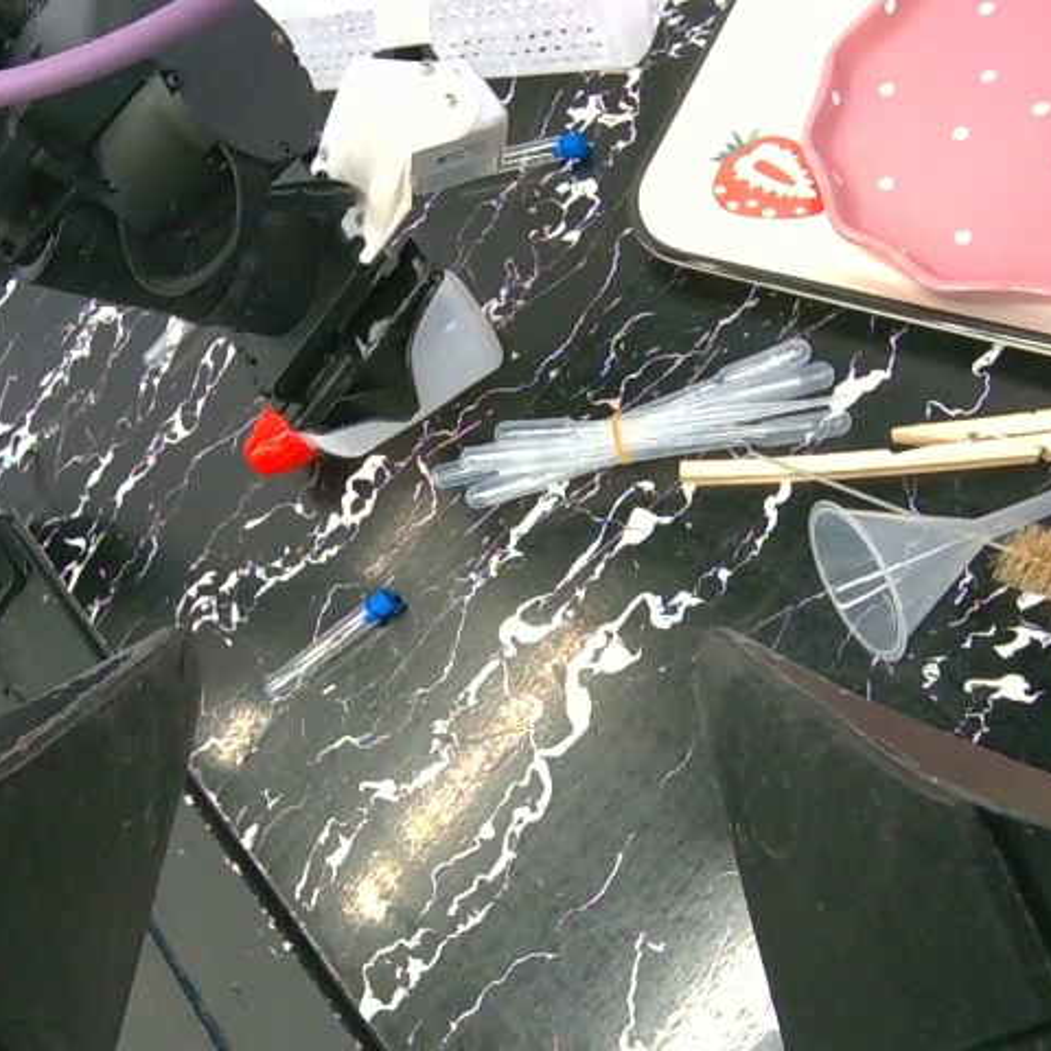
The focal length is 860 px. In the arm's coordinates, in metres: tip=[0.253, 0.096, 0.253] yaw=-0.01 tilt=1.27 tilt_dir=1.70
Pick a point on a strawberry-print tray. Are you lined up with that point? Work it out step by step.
Strawberry-print tray: at (852, 220)
Spot straight below the gripper: (701, 770)
Error right in the picture ~ 0.097 m
Error up in the picture ~ 0.231 m
Picture right, in the arm's axes = (cos(yaw), sin(yaw)) = (cos(-0.01), sin(-0.01)) = (1.000, -0.010)
Picture up, in the arm's axes = (-sin(yaw), cos(yaw)) = (0.010, 1.000)
Move = error right * picture right + error up * picture up = 0.097 * (1.000, -0.010) + 0.231 * (0.010, 1.000) = (0.099, 0.230) m
New position = tip + move = (0.253, 0.096) + (0.099, 0.230) = (0.352, 0.326) m
Distance to move = sqrt(0.099**2 + 0.230**2) = 0.250 m
Lined up (within 0.02 m)? 0.250 >= 0.02, so no
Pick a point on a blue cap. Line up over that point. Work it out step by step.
Blue cap: at (382, 607)
Spot straight below the gripper: (701, 770)
Error right in the picture ~ -0.150 m
Error up in the picture ~ 0.089 m
Picture right, in the arm's axes = (cos(yaw), sin(yaw)) = (cos(-0.01), sin(-0.01)) = (1.000, -0.010)
Picture up, in the arm's axes = (-sin(yaw), cos(yaw)) = (0.010, 1.000)
Move = error right * picture right + error up * picture up = -0.150 * (1.000, -0.010) + 0.089 * (0.010, 1.000) = (-0.149, 0.090) m
New position = tip + move = (0.253, 0.096) + (-0.149, 0.090) = (0.104, 0.186) m
Distance to move = sqrt((-0.149)**2 + 0.090**2) = 0.174 m
Lined up before moving (within 0.02 m)? 0.174 >= 0.02, so no
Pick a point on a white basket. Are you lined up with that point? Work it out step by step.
White basket: at (513, 38)
Spot straight below the gripper: (701, 770)
Error right in the picture ~ -0.049 m
Error up in the picture ~ 0.390 m
Picture right, in the arm's axes = (cos(yaw), sin(yaw)) = (cos(-0.01), sin(-0.01)) = (1.000, -0.010)
Picture up, in the arm's axes = (-sin(yaw), cos(yaw)) = (0.010, 1.000)
Move = error right * picture right + error up * picture up = -0.049 * (1.000, -0.010) + 0.390 * (0.010, 1.000) = (-0.045, 0.390) m
New position = tip + move = (0.253, 0.096) + (-0.045, 0.390) = (0.208, 0.486) m
Distance to move = sqrt((-0.045)**2 + 0.390**2) = 0.393 m
Lined up (within 0.02 m)? 0.393 >= 0.02, so no
